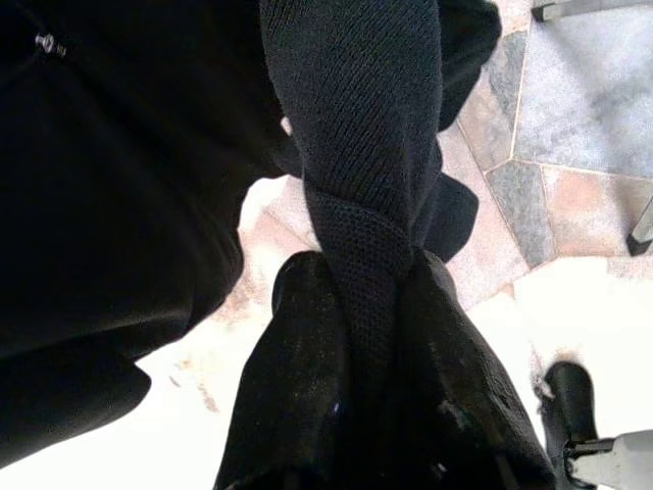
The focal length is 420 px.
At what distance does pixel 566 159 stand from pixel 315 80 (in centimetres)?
69.6

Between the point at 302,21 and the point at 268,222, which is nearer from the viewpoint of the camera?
the point at 302,21

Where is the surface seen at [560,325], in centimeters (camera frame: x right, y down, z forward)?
(36.0, 12.7, 63.7)

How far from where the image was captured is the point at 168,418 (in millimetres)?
666

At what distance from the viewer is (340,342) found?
6.2 centimetres

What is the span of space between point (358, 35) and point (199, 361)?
675 millimetres

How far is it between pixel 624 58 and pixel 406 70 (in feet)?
2.560

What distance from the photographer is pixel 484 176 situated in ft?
2.159

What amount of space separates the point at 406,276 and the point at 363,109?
31 mm

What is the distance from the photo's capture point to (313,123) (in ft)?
0.252

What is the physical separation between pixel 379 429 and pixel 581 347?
0.698m

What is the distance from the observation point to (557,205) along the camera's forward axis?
2.122 ft

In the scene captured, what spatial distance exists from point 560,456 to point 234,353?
528mm

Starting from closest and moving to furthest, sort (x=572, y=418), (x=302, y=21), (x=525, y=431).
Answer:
(x=525, y=431), (x=302, y=21), (x=572, y=418)

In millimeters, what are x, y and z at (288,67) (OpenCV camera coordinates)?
(-8, -35, 81)

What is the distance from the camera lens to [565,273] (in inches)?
25.20

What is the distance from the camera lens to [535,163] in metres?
0.653

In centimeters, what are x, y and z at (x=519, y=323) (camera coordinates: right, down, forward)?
(29.8, 12.5, 64.1)

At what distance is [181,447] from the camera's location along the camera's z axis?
2.168 ft

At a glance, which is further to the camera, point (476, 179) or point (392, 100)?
point (476, 179)

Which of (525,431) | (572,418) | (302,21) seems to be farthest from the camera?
(572,418)

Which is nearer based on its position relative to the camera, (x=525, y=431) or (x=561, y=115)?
(x=525, y=431)

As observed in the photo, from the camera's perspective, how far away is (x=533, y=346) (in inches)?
25.12
